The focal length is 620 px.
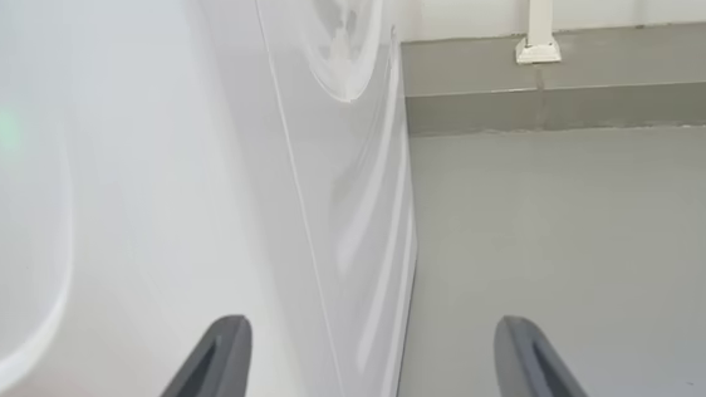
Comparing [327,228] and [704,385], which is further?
[704,385]

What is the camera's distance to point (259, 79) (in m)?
0.233

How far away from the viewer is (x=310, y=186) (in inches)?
11.55

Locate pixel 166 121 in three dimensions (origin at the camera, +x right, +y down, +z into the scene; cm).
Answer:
(-6.3, -2.6, 21.0)

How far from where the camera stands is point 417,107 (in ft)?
2.979

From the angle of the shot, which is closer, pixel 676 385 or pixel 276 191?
pixel 276 191

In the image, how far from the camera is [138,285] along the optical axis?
25.8 centimetres

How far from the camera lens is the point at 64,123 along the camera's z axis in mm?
219

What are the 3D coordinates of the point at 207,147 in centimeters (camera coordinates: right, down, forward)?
(-5.0, -1.7, 21.3)

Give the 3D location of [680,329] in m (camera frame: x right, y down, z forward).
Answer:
(0.322, 0.130, 0.601)

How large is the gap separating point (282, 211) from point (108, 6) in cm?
10.2

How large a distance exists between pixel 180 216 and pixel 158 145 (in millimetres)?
30

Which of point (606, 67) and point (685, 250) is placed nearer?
point (685, 250)

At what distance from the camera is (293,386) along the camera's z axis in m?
0.281

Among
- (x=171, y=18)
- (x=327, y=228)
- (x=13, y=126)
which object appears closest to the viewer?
(x=171, y=18)

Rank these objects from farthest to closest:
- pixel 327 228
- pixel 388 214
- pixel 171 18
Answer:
pixel 388 214 > pixel 327 228 > pixel 171 18

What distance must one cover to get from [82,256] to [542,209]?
64.2cm

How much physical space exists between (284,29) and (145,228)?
0.099 m

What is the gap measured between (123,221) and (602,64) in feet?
2.804

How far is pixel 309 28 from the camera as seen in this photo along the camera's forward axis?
29.5cm

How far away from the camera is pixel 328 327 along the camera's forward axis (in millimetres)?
325

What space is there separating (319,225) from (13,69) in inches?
5.77

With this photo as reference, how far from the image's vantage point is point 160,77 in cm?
20.1
